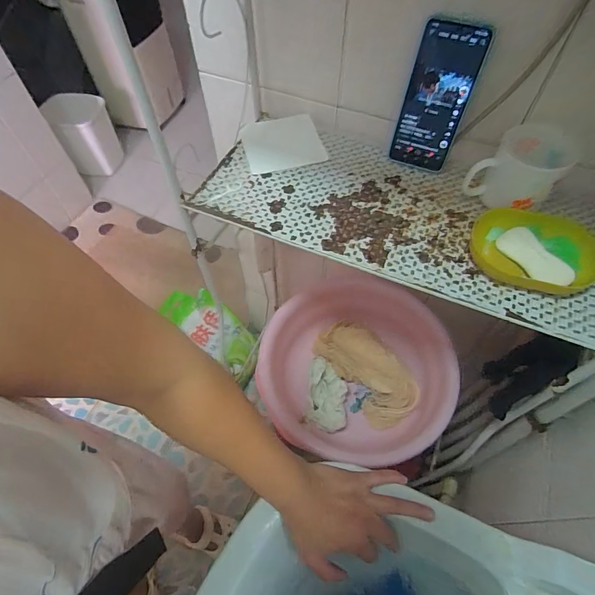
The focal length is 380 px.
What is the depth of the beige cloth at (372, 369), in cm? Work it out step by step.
Opposite edges: (331, 326), (404, 417)
Real size across the line of sight ≈ 25.0 cm
Size in pixels = sqrt((404 - 331)^2 + (417 - 326)^2) = 117 px
Distance = focal length * real size / size in pixels = 380 * 25.0 / 117 = 81.2 cm
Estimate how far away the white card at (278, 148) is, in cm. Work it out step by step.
Opposite edges: (244, 151), (319, 136)
Real size across the line of sight ≈ 11.6 cm
Size in pixels = sqrt((319 - 244)^2 + (151 - 136)^2) = 76 px
Distance = focal length * real size / size in pixels = 380 * 11.6 / 76 = 58.0 cm
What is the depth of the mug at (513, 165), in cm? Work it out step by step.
Opposite edges: (561, 129), (485, 206)
Real size across the line of sight ≈ 13.4 cm
Size in pixels = sqrt((561 - 485)^2 + (206 - 129)^2) = 108 px
Distance = focal length * real size / size in pixels = 380 * 13.4 / 108 = 47.1 cm
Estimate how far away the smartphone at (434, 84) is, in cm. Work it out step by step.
Opposite edges: (462, 21), (418, 168)
Real size across the line of sight ≈ 19.4 cm
Size in pixels = sqrt((462 - 418)^2 + (168 - 21)^2) = 153 px
Distance = focal length * real size / size in pixels = 380 * 19.4 / 153 = 48.2 cm
